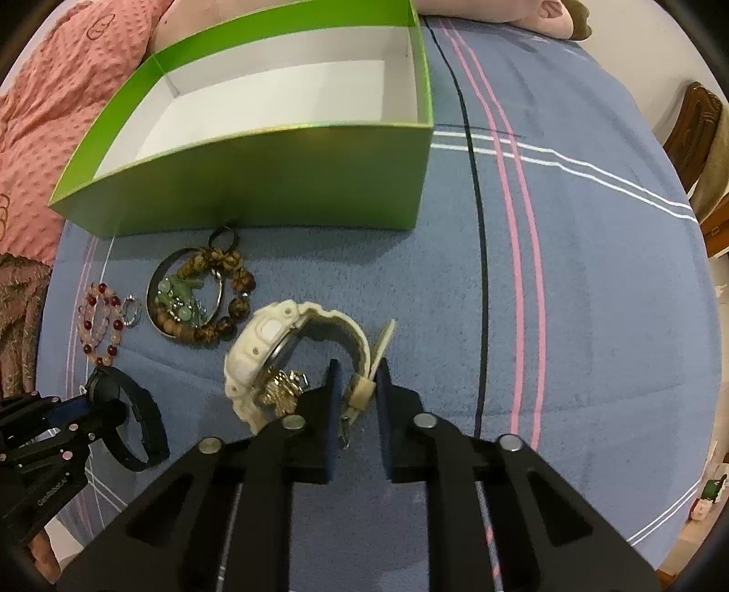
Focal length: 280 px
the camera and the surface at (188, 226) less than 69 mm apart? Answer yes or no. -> No
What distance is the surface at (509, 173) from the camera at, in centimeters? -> About 15.5 cm from the camera.
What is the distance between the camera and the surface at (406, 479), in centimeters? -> That's 6.6 cm.
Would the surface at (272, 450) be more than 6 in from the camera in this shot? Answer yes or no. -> No
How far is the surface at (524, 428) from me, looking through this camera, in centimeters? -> Approximately 11.7 cm.
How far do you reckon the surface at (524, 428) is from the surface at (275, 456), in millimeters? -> I'd say 124 mm.
